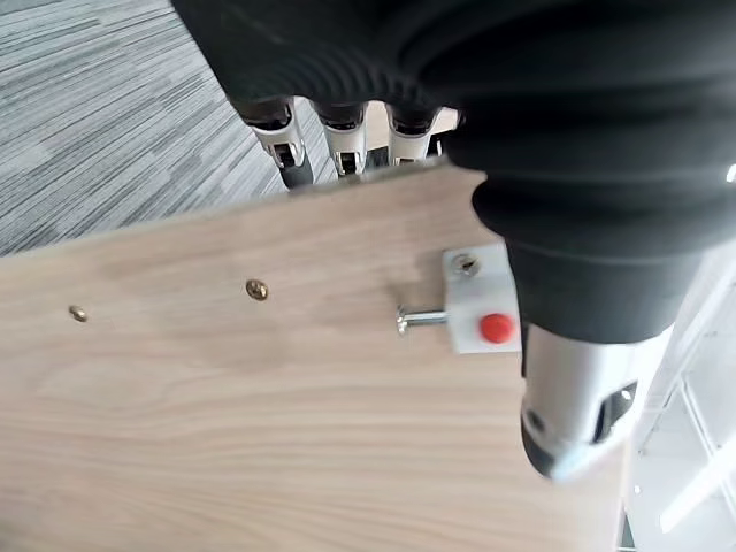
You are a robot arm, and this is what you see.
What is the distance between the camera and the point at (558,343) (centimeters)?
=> 7.4
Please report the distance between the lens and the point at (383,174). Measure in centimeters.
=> 9.5
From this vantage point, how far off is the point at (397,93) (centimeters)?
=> 7.3
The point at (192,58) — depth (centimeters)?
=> 110.8
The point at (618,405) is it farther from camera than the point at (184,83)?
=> no
